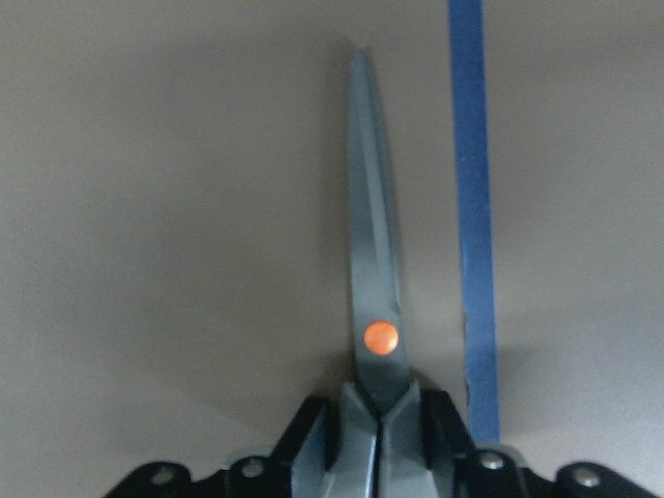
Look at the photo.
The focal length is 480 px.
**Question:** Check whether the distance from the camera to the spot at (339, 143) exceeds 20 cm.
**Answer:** no

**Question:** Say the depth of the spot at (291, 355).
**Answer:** ~14.6 cm

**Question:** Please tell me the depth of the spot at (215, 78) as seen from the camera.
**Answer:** ~13.3 cm

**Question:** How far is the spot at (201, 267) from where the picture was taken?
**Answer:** ~14.0 cm

